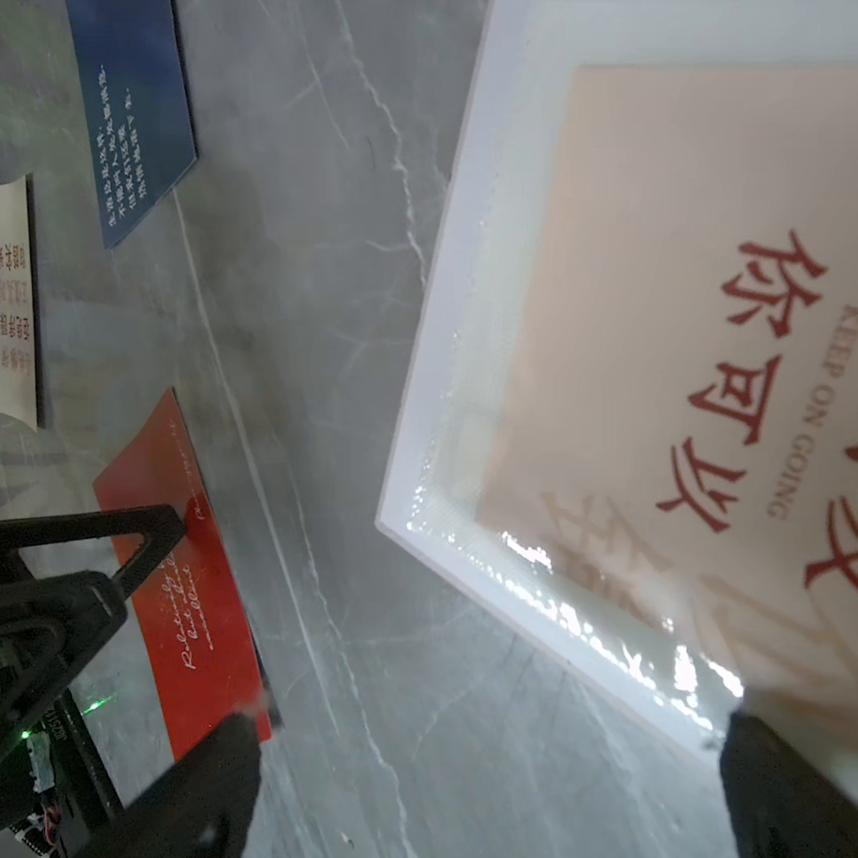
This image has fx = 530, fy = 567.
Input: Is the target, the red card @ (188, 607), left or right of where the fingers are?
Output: Left.
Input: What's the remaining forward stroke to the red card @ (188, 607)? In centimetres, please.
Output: ~11.9 centimetres.
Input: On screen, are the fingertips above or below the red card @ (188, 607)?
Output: Below.
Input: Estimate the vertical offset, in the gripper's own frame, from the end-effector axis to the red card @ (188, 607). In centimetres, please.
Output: Down: 8.1 centimetres.
